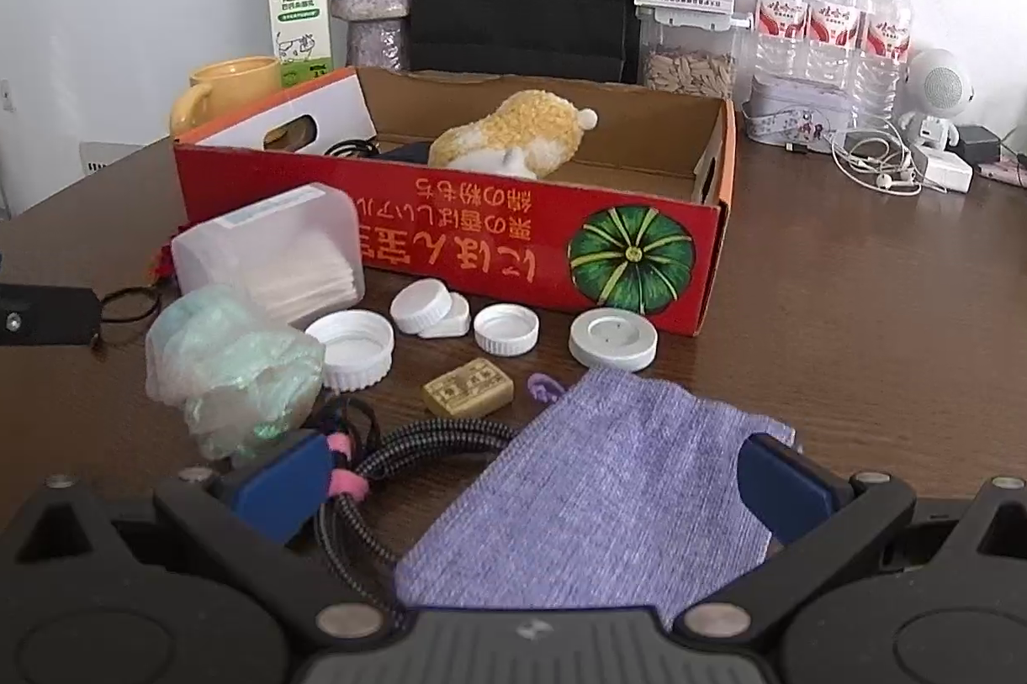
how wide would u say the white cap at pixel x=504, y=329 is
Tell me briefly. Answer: Best guess: 2.9cm.
